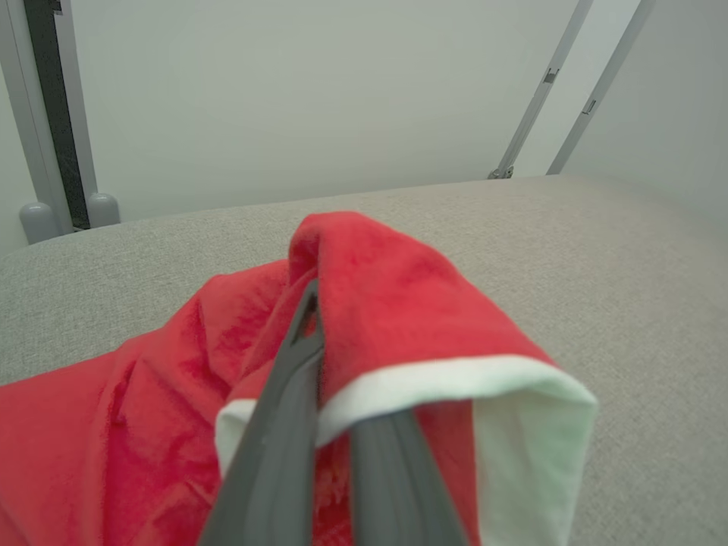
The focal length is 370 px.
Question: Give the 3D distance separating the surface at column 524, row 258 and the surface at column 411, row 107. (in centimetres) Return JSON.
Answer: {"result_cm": 51.6}

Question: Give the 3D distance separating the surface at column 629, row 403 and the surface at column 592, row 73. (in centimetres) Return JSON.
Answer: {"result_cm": 95.5}

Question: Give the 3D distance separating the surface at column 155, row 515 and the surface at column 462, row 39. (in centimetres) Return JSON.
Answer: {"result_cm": 85.3}

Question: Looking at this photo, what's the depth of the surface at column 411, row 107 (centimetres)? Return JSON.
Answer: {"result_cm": 76.3}

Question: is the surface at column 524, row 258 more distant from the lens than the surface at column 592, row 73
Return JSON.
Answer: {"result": false}

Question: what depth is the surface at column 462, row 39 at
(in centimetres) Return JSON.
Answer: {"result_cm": 72.5}

